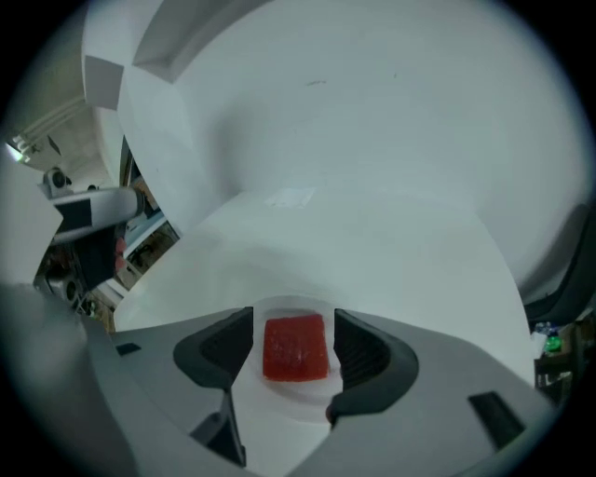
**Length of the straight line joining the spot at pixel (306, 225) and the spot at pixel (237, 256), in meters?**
About 0.154 m, straight-line.

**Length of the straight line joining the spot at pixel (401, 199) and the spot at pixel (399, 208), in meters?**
About 0.042 m, straight-line.

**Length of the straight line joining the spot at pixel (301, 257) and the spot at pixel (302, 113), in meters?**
About 0.342 m, straight-line.

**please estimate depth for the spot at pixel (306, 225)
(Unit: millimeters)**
About 292 mm from the camera.

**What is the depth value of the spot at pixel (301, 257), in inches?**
The depth is 9.3 in.

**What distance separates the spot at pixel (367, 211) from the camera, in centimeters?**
I'd say 28.6 cm.

